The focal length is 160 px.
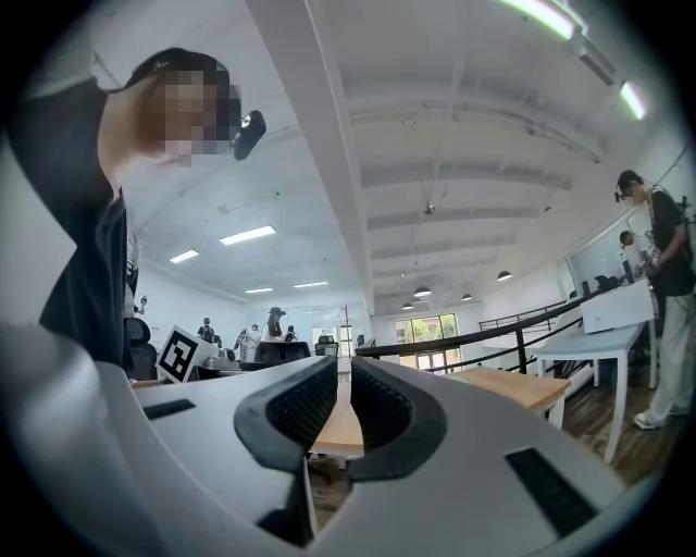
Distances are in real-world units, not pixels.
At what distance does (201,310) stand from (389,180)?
23.908 feet

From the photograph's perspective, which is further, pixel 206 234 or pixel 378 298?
pixel 378 298

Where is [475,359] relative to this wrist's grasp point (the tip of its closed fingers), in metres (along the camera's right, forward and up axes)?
(1.173, 1.037, -0.668)

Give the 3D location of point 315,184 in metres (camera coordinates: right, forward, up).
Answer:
(-0.532, 2.863, 1.780)

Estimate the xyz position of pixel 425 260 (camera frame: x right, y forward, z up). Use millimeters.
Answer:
(3177, 6007, 684)

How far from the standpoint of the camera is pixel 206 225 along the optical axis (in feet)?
11.249

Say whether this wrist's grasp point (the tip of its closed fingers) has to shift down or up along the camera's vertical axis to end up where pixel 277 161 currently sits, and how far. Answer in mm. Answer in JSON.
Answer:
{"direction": "up", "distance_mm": 1966}

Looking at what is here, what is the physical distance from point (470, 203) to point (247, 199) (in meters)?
5.300

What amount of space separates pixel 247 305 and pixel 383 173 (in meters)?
7.465

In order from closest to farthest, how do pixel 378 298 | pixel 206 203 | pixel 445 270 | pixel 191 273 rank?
pixel 206 203 < pixel 191 273 < pixel 445 270 < pixel 378 298

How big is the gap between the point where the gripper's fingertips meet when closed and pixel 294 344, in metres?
0.981

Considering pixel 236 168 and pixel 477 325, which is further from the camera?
pixel 477 325

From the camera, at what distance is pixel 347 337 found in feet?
21.299

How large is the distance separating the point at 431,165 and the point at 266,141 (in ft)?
9.016

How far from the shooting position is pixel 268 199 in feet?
10.046

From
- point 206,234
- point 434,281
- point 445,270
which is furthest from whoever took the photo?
point 434,281

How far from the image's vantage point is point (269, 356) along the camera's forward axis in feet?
2.878

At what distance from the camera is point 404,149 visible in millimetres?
2193

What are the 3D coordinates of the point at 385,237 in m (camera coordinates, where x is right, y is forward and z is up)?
(1.236, 4.757, 1.206)

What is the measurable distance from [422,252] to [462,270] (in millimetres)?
3057

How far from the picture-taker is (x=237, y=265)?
18.414 feet

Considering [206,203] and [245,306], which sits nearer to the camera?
[206,203]

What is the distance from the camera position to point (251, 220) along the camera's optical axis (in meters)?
3.583

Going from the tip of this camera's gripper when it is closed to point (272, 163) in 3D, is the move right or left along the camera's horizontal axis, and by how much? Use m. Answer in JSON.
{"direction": "left", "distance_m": 1.182}

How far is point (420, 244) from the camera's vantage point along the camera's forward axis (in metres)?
5.183

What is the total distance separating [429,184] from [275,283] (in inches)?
259.48

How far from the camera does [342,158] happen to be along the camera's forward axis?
3.188ft
